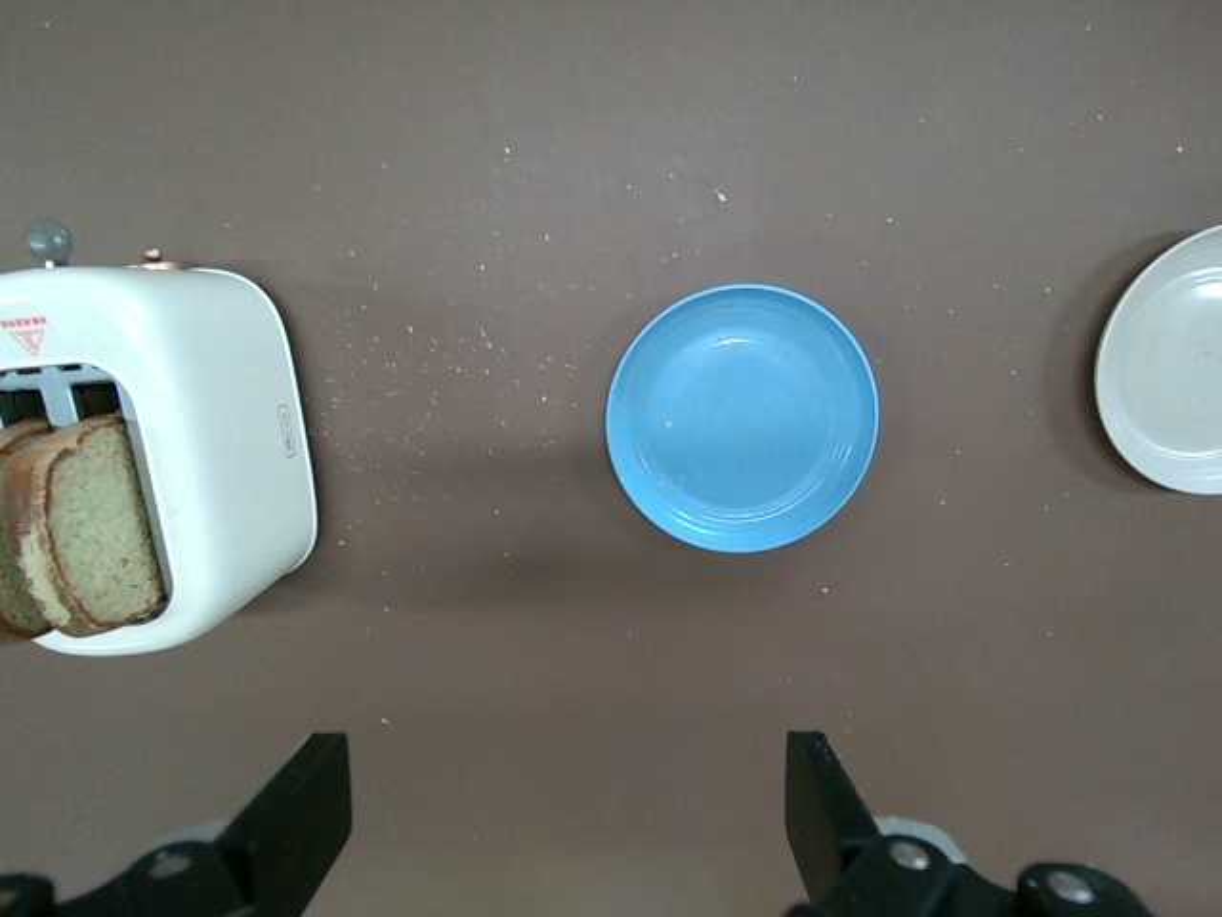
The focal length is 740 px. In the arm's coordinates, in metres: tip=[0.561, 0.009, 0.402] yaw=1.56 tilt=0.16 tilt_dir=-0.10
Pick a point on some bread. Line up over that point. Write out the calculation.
Bread: pixel (79, 533)
Going straight down, the gripper lands at: (610, 423)
Gap right in the picture: about -0.263 m
Gap up in the picture: about -0.016 m
Picture right, in the arm's axes = (cos(yaw), sin(yaw)) = (cos(1.56), sin(1.56)) = (0.011, 1.000)
Picture up, in the arm's axes = (-sin(yaw), cos(yaw)) = (-1.000, 0.011)
Move = gap right * picture right + gap up * picture up = -0.263 * (0.011, 1.000) + (-0.016) * (-1.000, 0.011) = (0.013, -0.263) m
Goal = tip + move = (0.561, 0.009) + (0.013, -0.263) = (0.574, -0.254) m
Length of the move = sqrt(0.013^2 + (-0.263)^2) = 0.263 m
Lined up to begin with (within 0.02 m)? 0.263 >= 0.02, so no
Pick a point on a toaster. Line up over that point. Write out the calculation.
Toaster: pixel (180, 348)
Going straight down, the gripper lands at: (610, 423)
Gap right in the picture: about -0.237 m
Gap up in the picture: about 0.070 m
Picture right, in the arm's axes = (cos(yaw), sin(yaw)) = (cos(1.56), sin(1.56)) = (0.011, 1.000)
Picture up, in the arm's axes = (-sin(yaw), cos(yaw)) = (-1.000, 0.011)
Move = gap right * picture right + gap up * picture up = -0.237 * (0.011, 1.000) + 0.070 * (-1.000, 0.011) = (-0.073, -0.236) m
Goal = tip + move = (0.561, 0.009) + (-0.073, -0.236) = (0.488, -0.227) m
Length of the move = sqrt((-0.073)^2 + (-0.236)^2) = 0.247 m
Lined up to begin with (within 0.02 m)? 0.247 >= 0.02, so no
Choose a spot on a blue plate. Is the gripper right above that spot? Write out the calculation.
Blue plate: pixel (745, 396)
Going straight down, the gripper lands at: (610, 423)
Gap right in the picture: about 0.101 m
Gap up in the picture: about 0.016 m
Picture right, in the arm's axes = (cos(yaw), sin(yaw)) = (cos(1.56), sin(1.56)) = (0.011, 1.000)
Picture up, in the arm's axes = (-sin(yaw), cos(yaw)) = (-1.000, 0.011)
Move = gap right * picture right + gap up * picture up = 0.101 * (0.011, 1.000) + 0.016 * (-1.000, 0.011) = (-0.015, 0.101) m
Goal = tip + move = (0.561, 0.009) + (-0.015, 0.101) = (0.546, 0.110) m
Length of the move = sqrt((-0.015)^2 + 0.101^2) = 0.102 m
Lined up (within 0.02 m)? 0.102 >= 0.02, so no
